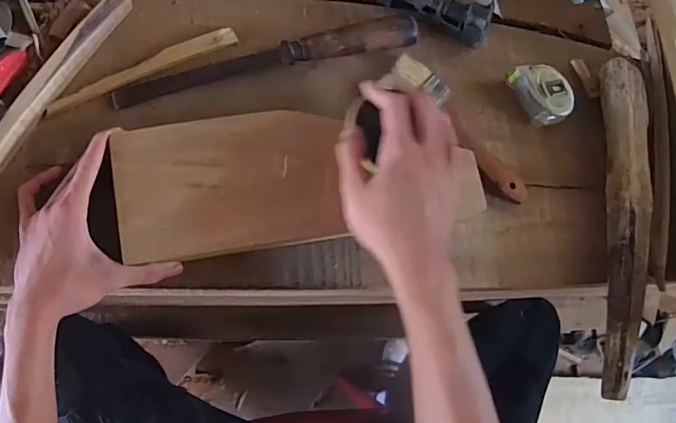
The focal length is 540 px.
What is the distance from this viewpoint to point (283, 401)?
1015 millimetres

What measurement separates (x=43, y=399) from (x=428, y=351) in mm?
296

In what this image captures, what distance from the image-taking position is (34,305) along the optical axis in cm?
36.2

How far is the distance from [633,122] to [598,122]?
5.3 centimetres

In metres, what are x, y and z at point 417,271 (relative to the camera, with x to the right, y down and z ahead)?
(0.060, 0.044, 0.396)

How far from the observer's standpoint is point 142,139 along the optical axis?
42.3cm

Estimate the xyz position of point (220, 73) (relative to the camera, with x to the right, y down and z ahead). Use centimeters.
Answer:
(-10.9, -13.4, 49.3)

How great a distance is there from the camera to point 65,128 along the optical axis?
45.0 cm

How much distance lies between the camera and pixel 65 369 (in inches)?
19.82

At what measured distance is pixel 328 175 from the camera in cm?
46.1

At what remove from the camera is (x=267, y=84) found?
501 millimetres

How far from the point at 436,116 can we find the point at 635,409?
1.213 metres

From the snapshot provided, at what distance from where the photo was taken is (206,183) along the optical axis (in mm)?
430

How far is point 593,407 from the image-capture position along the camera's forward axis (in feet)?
3.819

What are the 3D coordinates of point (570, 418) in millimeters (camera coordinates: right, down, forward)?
(593, 480, 1156)
